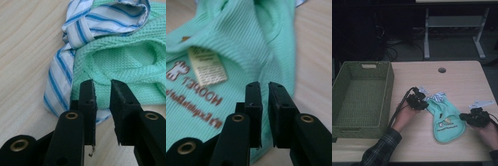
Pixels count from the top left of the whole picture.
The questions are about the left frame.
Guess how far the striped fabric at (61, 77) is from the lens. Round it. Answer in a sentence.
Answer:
The distance between the lens and the striped fabric at (61, 77) is 11 cm.
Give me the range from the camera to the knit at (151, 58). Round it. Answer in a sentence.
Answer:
The distance from the camera to the knit at (151, 58) is 13 cm.
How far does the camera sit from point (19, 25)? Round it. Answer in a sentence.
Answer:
The range from the camera to point (19, 25) is 17 cm.
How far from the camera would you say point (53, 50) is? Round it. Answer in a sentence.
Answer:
Measured from the camera, point (53, 50) is 15 cm away.
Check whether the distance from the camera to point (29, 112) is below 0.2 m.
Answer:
Yes.
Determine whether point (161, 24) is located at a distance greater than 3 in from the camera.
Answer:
Yes.
